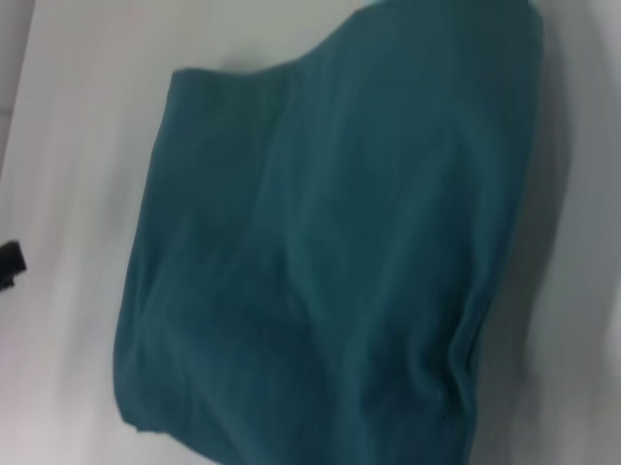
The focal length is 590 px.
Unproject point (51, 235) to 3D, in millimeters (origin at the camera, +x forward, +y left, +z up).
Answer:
(567, 253, -1)

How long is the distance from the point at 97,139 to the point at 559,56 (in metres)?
0.411

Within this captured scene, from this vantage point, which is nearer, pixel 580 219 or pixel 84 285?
pixel 580 219

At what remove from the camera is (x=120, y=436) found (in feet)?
1.403

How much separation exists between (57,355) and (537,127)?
0.449m

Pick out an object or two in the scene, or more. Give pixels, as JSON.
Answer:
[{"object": "shirt", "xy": [330, 251]}]

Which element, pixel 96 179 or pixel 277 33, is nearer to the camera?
pixel 277 33

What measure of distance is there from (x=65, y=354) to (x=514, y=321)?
406 millimetres

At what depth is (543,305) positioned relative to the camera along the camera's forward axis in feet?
0.748

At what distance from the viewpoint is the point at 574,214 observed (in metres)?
0.225

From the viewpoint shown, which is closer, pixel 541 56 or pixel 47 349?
pixel 541 56

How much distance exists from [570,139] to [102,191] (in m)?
0.394

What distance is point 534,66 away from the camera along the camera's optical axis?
9.15 inches

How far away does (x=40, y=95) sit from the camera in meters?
0.643

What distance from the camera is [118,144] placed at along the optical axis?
498mm

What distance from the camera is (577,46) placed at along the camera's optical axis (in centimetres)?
23.4

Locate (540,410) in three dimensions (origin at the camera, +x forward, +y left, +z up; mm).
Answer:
(223, -84, -66)

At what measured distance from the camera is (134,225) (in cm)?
46.0
